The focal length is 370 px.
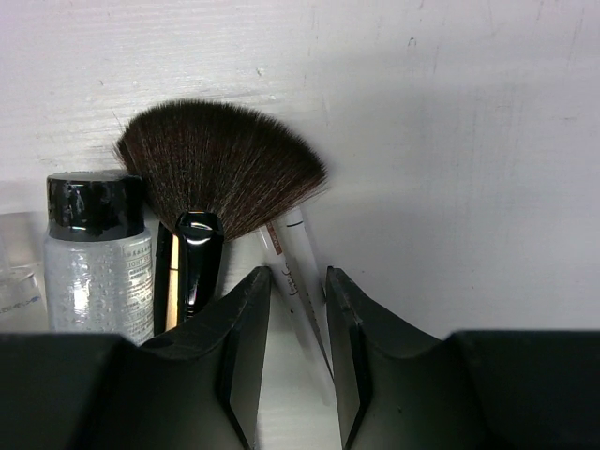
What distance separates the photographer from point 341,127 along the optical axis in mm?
139

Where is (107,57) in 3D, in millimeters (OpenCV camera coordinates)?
(-70, -62, 135)

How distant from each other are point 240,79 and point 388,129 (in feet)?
0.191

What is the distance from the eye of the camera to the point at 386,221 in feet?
0.479

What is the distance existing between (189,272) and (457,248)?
106 millimetres

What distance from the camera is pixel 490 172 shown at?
0.141m

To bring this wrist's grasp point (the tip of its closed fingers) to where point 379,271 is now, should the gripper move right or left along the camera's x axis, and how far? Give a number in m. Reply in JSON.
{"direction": "right", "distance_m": 0.034}

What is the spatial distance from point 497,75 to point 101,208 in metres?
0.146

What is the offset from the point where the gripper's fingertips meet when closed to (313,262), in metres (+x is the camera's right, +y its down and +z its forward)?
(0.007, -0.005, 0.001)

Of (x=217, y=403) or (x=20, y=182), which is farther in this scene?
(x=20, y=182)

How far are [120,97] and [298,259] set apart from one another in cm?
9.2

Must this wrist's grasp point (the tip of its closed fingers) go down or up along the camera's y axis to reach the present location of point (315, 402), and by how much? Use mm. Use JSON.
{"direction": "down", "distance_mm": 59}

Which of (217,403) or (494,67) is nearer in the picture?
(217,403)

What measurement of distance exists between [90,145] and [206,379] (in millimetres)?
124

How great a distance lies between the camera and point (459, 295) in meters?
0.152

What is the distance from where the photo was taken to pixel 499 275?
0.150 m

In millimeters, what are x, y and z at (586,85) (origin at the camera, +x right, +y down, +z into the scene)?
(106, -50, 134)

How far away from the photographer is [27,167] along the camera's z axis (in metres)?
0.145

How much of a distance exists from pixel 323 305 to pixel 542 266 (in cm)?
9.0

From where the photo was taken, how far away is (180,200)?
137mm

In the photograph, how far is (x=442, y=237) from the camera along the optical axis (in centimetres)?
14.7

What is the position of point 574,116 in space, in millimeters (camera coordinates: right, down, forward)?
(103, -40, 136)

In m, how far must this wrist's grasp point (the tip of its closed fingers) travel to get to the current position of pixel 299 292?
0.008

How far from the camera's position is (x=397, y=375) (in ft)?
0.153
